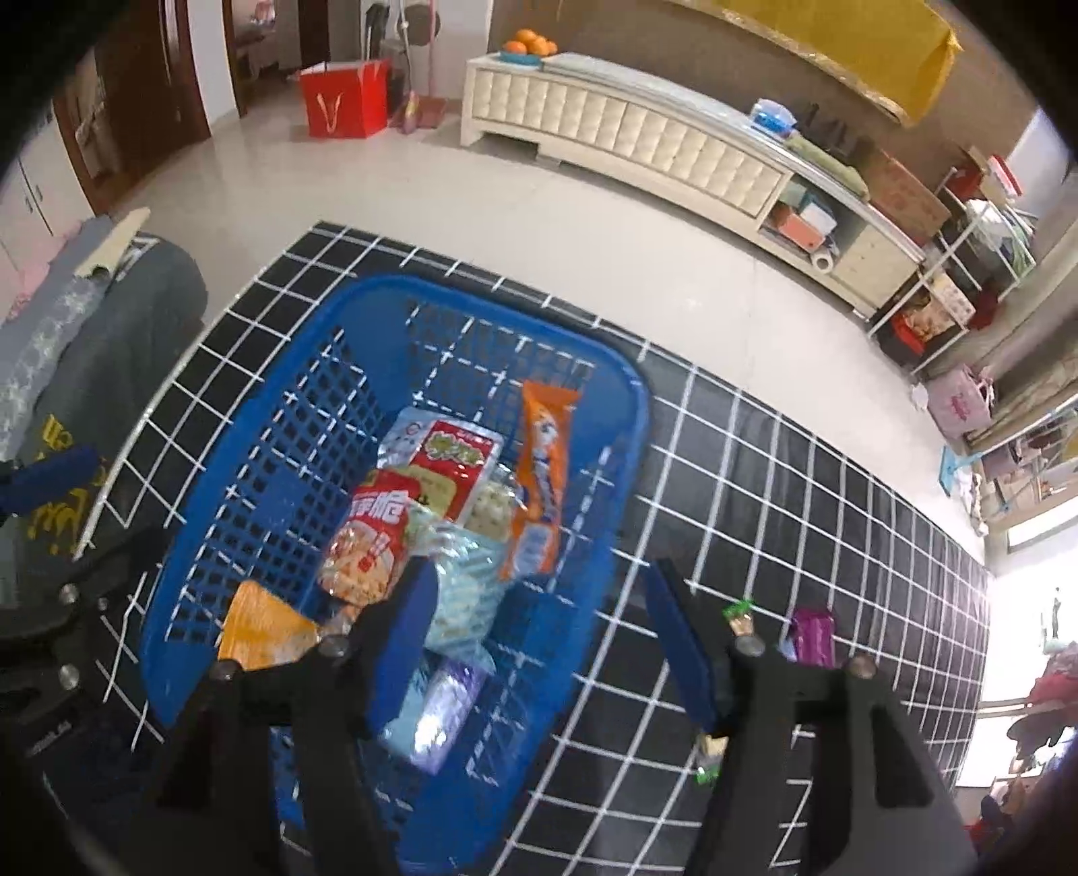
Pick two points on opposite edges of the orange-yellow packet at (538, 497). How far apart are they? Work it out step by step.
Physical size ≈ 9.9 cm
Edges: (530, 573), (551, 386)
Apparent size = √((551 − 530)² + (573 − 386)²) = 188 px
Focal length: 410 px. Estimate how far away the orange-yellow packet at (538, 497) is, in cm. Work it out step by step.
Depth = focal length × physical size ÷ apparent size = 410 × 9.9 ÷ 188 = 21.6 cm
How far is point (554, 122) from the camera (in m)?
1.05
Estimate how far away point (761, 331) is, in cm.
103.6
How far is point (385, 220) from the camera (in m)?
1.00
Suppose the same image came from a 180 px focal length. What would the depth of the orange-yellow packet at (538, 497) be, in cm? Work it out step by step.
Depth = focal length × physical size ÷ apparent size = 180 × 9.9 ÷ 188 = 9.5 cm
